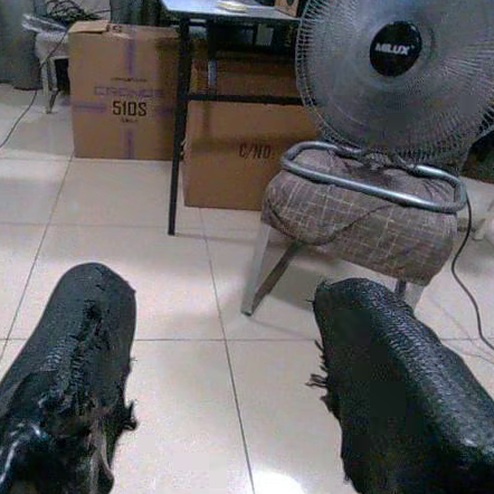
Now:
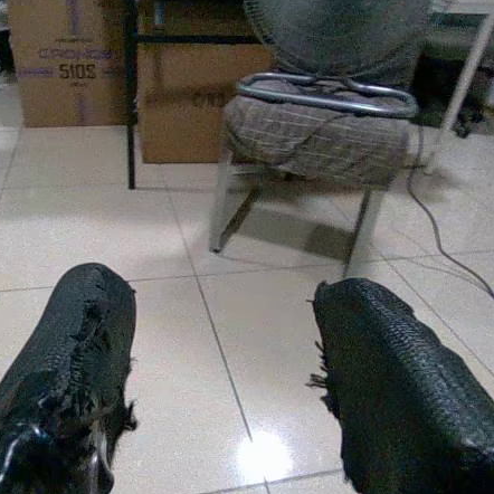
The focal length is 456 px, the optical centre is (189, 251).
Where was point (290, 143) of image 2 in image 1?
[330, 228]
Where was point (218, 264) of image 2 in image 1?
[248, 329]
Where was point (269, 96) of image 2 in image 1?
[314, 176]
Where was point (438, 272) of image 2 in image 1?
[477, 359]
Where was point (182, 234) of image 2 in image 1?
[216, 291]
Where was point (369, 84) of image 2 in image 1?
[419, 163]
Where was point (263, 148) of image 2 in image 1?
[302, 229]
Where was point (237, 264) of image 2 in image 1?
[266, 330]
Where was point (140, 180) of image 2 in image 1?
[179, 225]
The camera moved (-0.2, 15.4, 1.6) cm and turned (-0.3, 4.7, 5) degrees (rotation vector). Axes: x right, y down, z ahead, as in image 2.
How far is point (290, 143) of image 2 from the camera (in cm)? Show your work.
Match in image 1: (330, 228)
Lens distortion: small
Without the rotation = (330, 228) rotated by (0.3, -4.7, -5) degrees = (287, 216)
Parallax in y = 216 - 143 = 73 px
Pixels from centre = 216 - 251 = -35 px
Depth = (focal length · move down - pixels from centre · move ahead) / parallax = (456 · 15.4 - (-35) · 1.6) / 73 = (7022.4 - (-56)) / 73 = 7078.4 / 73 = 97.0 cm
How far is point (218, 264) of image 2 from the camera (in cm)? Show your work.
Match in image 1: (248, 329)
Lens distortion: small
Without the rotation = (248, 329) rotated by (0.3, -4.7, -5) degrees = (217, 322)
Parallax in y = 322 - 264 = 58 px
Pixels from centre = 322 - 251 = 71 px
Depth = (focal length · move down - pixels from centre · move ahead) / parallax = (456 · 15.4 - 71 · 1.6) / 58 = (7022.4 - 113.6) / 58 = 6908.8 / 58 = 119.1 cm
